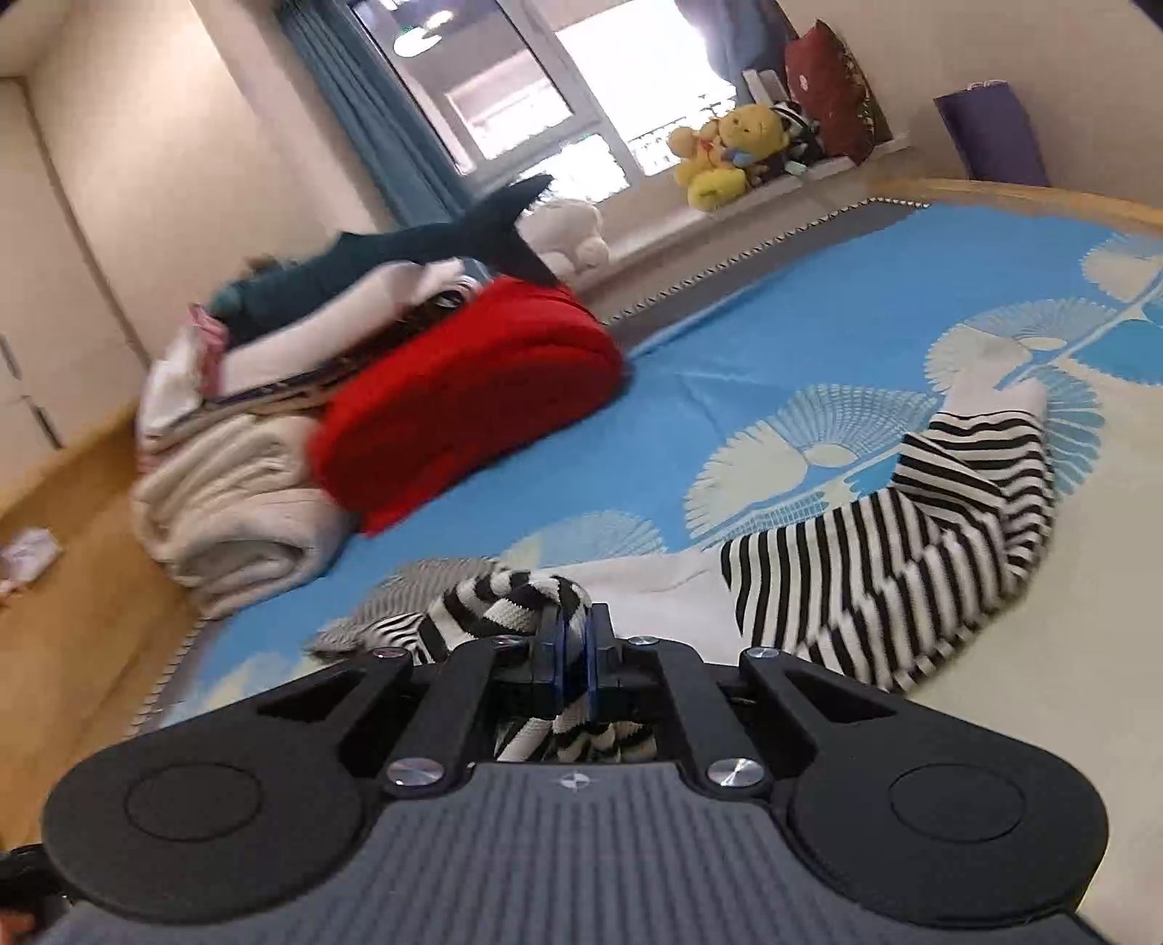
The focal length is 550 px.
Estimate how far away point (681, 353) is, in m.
0.914
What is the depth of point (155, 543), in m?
1.071
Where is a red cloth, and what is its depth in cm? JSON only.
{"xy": [522, 362], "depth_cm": 84.9}
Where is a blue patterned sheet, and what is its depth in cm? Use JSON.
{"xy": [773, 408], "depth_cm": 61.5}
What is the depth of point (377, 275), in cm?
91.1
